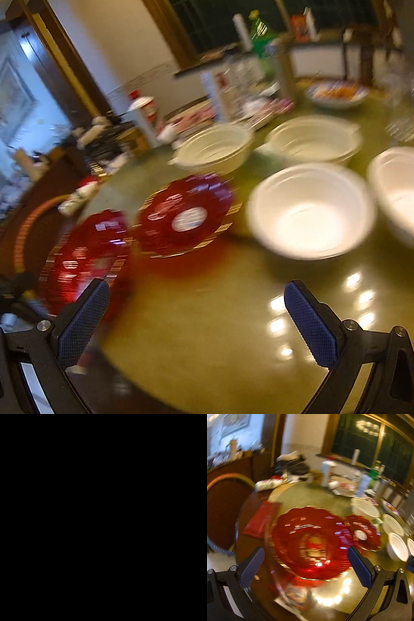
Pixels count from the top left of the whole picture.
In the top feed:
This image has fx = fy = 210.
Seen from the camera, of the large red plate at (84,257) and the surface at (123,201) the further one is the surface at (123,201).
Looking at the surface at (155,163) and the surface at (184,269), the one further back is the surface at (155,163).
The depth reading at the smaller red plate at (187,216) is 32.6 cm.
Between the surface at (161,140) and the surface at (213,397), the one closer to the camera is the surface at (213,397).
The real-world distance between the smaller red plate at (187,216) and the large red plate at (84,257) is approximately 21.3 cm.
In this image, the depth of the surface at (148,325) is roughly 24.9 cm.
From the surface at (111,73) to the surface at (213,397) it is 221.8 cm.
